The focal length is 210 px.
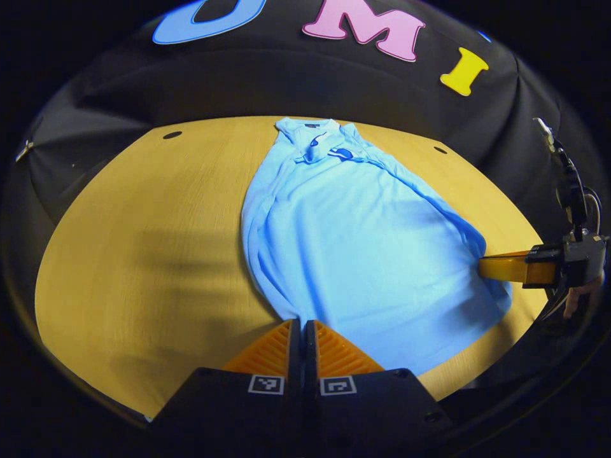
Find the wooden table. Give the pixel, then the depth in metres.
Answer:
(140, 255), 0.157 metres

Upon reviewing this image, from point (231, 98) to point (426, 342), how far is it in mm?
675

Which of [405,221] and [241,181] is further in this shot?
[241,181]

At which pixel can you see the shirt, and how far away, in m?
[357,235], 0.209 m

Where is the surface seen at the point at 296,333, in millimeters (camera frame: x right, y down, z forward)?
(-6, 72, 110)

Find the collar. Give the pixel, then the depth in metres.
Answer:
[310, 130], 0.423 metres

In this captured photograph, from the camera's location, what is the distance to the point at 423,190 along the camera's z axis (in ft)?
0.939

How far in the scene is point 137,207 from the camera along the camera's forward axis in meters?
0.204

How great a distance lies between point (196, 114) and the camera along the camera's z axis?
0.449 m

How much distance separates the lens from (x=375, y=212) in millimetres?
238

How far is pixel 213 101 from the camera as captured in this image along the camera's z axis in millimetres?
422

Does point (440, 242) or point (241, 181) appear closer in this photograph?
point (440, 242)

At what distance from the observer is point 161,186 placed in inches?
9.40

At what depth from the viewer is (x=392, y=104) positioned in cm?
49.9

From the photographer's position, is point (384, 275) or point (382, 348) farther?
point (384, 275)

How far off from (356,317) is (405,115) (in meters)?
0.720

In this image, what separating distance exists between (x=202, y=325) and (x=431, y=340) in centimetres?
18.9

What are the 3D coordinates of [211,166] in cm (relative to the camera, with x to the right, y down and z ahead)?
(-14.5, -10.9, 28.2)

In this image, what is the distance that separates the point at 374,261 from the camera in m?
0.187

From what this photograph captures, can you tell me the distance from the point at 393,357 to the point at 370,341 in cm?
2.7
